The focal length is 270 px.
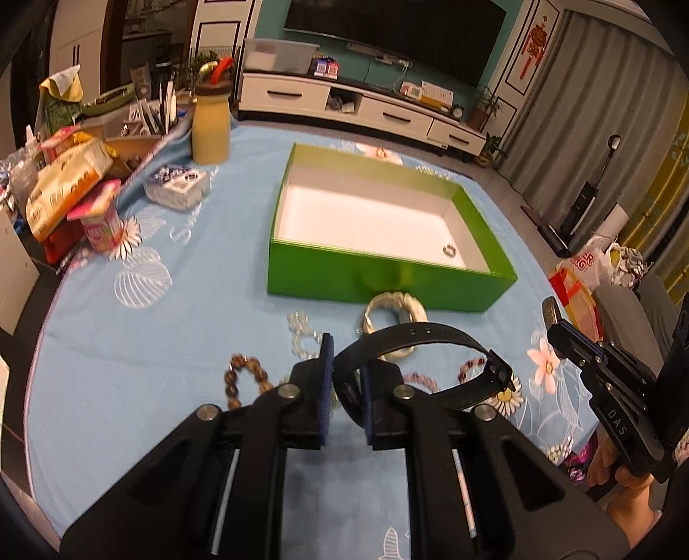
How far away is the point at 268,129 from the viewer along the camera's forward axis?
497 millimetres

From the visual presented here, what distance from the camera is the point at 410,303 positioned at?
24.6 cm

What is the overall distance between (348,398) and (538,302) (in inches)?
17.21

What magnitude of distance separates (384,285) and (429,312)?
0.263 ft

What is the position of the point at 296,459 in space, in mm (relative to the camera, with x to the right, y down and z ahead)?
(-37, 143, 165)

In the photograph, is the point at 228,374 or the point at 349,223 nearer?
the point at 228,374

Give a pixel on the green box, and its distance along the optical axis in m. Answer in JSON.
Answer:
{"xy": [388, 275], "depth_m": 0.243}

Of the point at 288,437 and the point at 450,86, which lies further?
the point at 450,86

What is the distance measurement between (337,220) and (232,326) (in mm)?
201

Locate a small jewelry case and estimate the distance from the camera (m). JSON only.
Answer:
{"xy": [177, 185], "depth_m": 0.281}

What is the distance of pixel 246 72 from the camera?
1.27 meters

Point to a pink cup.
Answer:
(101, 224)

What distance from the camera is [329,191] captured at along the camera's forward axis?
0.40 meters

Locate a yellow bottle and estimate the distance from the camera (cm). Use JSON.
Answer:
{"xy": [210, 125], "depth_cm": 33.2}

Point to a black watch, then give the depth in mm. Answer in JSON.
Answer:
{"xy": [422, 340], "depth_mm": 105}

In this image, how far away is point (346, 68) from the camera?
63.88 inches

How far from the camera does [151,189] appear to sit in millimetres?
277

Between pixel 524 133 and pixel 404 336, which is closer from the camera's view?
pixel 404 336

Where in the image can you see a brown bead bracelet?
[241,379]

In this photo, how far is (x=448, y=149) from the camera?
2104 mm

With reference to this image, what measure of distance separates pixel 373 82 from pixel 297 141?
180.8 centimetres

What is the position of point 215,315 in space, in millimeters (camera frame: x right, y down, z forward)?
(-120, 40, 225)

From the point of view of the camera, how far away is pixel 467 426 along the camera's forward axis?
6.5 cm
